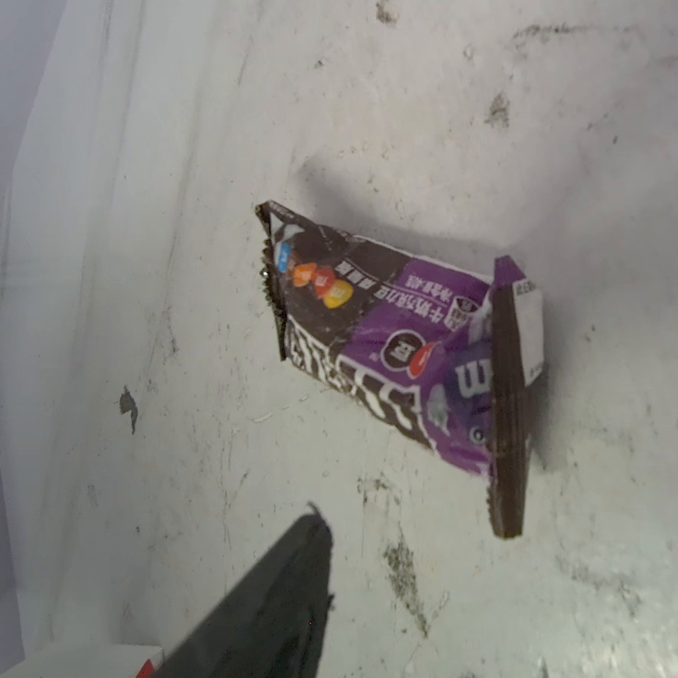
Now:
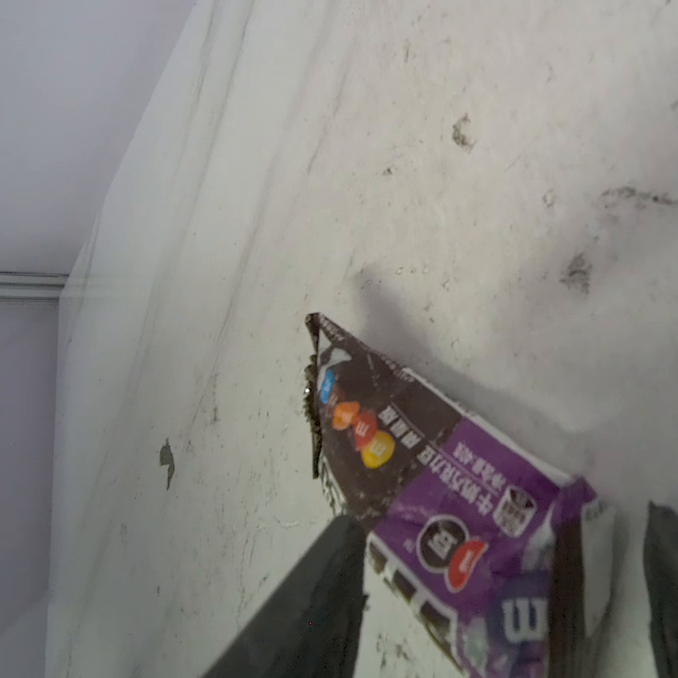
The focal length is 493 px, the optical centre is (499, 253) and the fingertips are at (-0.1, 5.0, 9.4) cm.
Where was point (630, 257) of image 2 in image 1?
[539, 86]
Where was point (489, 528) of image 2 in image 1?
[442, 332]
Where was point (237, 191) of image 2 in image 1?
[166, 123]
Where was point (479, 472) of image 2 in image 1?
[429, 291]
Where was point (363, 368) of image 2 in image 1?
[316, 237]
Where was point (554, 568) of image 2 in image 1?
[494, 332]
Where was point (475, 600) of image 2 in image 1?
[433, 374]
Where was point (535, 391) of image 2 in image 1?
[472, 224]
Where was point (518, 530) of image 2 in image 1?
[465, 323]
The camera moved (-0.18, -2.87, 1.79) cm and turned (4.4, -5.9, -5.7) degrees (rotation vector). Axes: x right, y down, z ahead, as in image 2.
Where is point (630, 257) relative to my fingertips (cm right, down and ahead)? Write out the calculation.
In image 1: (539, 86)
Lens distortion: small, but non-square pixels can throw off triangulation
Depth by eye ≈ 10.6 cm
Right of the camera = (x - centre x) * depth / focal length = (630 - 499) * 10.6 / 493 = 2.8 cm
Down from the camera = (y - centre y) * depth / focal length = (257 - 253) * 10.6 / 493 = 0.1 cm
From the fingertips = (right, down, depth) - fingertips = (2.8, 0.1, 10.6) - (-0.1, 5.0, 9.4) = (2.9, -4.9, 1.2) cm
If I closed now, would that point be between the fingertips? no
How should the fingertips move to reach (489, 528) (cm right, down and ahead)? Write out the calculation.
In image 1: (442, 332)
Lens distortion: small
Corrected for the turn = (442, 332) rotated by (-4.4, 5.9, 5.7) degrees = (483, 367)
Shift in y = 367 - 528 = -161 px
Pixels from centre = 367 - 253 = 114 px
Depth = (focal length * move down - pixels from centre * move ahead) / shift = (493 * (-2.87) - 114 * 1.79) / (-161) = (-1414.91 - 204.06) / (-161) = -1618.97 / (-161) = 10.1 cm
Right of the camera ≈ -0.2 cm
Down from the camera ≈ 5.3 cm
From the fingertips = (right, down, depth) - fingertips = (-0.2, 5.3, 10.1) - (-0.1, 5.0, 9.4) = (-0.1, 0.3, 0.7) cm
If I closed now, would that point be between the fingertips? yes
